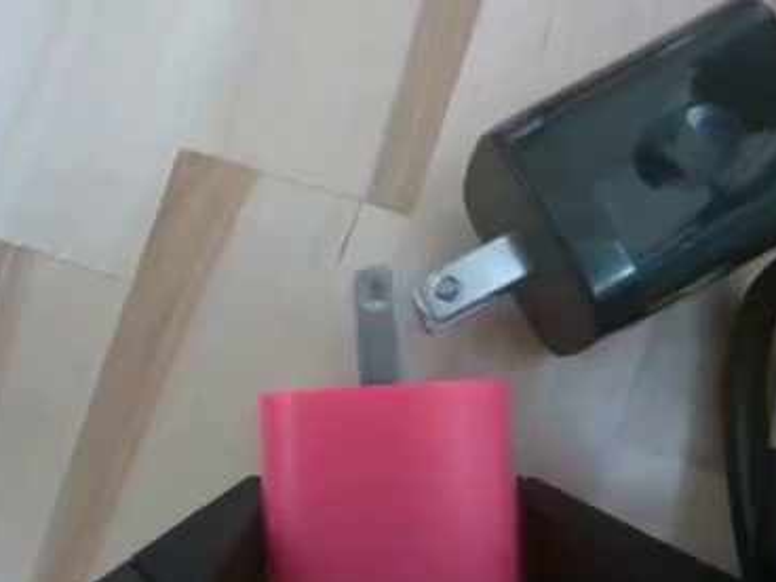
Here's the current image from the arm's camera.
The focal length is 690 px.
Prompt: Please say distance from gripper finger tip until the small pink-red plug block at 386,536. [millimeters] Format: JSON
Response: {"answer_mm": 22}

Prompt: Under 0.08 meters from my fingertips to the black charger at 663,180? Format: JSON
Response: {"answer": true}

